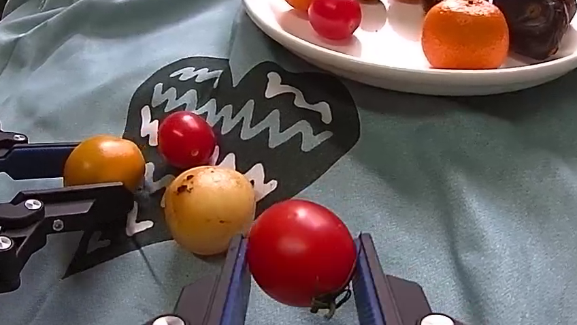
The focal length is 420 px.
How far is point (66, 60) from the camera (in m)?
0.295
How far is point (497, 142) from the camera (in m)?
0.175
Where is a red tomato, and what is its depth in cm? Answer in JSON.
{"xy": [301, 263], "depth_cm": 10.4}
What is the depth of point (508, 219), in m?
0.152
